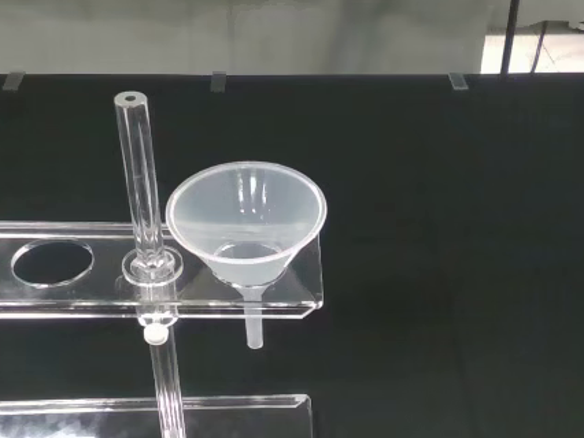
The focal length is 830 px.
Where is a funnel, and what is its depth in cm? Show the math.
Pixel: (247, 221)
Edges: (168, 205), (289, 266)
Span in pixels = √((289 − 168)² + (266 − 205)²) = 136 px
True span ≈ 7.6 cm
Depth = focal length × true span / span in pixels = 830 × 7.6 / 136 = 46.4 cm
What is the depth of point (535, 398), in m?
0.649
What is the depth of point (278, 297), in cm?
46.7
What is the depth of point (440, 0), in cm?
124.3
